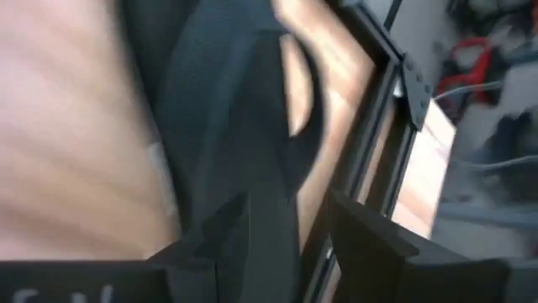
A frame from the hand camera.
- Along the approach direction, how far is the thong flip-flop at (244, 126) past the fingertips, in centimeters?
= 10.5
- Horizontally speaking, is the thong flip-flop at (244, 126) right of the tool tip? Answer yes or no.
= no
